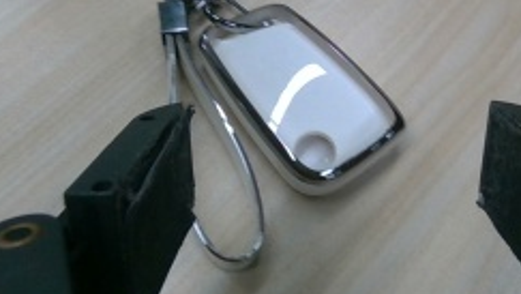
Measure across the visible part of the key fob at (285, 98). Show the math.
Actual size ≈ 4.1 cm
Endpoints: (246, 130), (342, 54)
Size in the image = √((342 - 246)² + (130 - 54)²) = 122 px
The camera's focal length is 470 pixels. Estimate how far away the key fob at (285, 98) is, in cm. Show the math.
Distance from the camera = focal length · actual size / size in the image = 470 · 4.1 / 122 = 15.8 cm
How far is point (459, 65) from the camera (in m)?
0.17
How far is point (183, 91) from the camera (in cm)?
16.2
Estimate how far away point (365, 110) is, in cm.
14.8
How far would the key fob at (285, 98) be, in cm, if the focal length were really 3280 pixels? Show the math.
Distance from the camera = focal length · actual size / size in the image = 3280 · 4.1 / 122 = 110.2 cm
